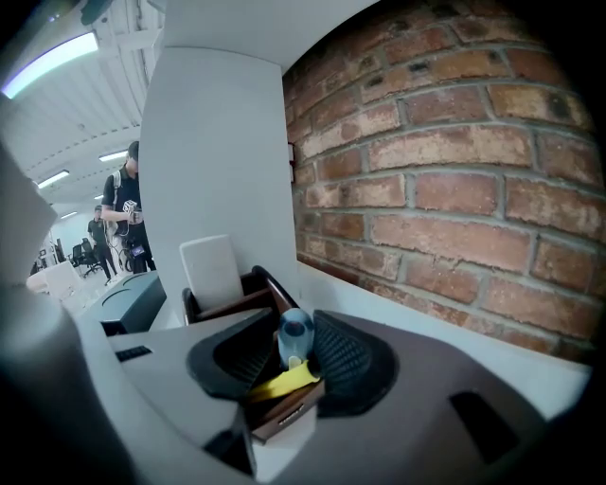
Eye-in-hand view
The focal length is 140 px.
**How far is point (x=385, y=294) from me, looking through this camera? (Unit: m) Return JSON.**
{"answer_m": 0.219}

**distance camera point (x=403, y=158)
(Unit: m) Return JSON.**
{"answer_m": 0.154}

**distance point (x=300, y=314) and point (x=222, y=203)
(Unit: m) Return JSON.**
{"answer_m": 0.172}

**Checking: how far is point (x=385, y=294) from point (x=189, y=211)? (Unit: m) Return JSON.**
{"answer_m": 0.330}

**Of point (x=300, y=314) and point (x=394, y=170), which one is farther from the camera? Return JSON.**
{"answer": "point (x=394, y=170)"}

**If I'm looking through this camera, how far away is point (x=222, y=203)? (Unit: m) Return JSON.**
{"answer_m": 0.183}

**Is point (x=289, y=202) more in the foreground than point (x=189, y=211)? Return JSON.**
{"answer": false}

